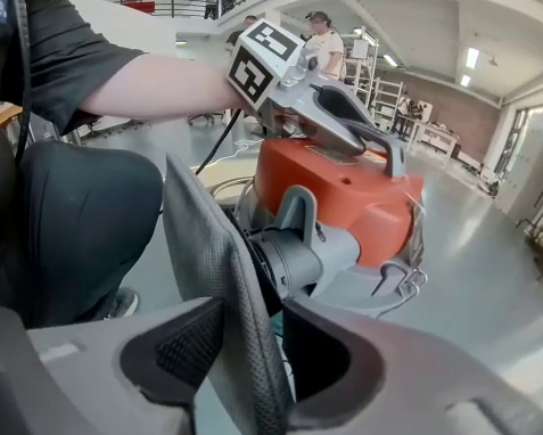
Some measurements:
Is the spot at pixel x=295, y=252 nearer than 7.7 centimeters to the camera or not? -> no
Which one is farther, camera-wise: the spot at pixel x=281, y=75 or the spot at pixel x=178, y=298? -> Farther: the spot at pixel x=178, y=298
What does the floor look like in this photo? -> It is a smooth, slightly shiny grey floor in a large indoor room.
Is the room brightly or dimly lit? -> Brightly lit
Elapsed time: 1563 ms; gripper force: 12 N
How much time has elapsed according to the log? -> The elapsed time is 1563 ms.
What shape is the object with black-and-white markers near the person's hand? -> It is shaped like a cube, with flat square faces.
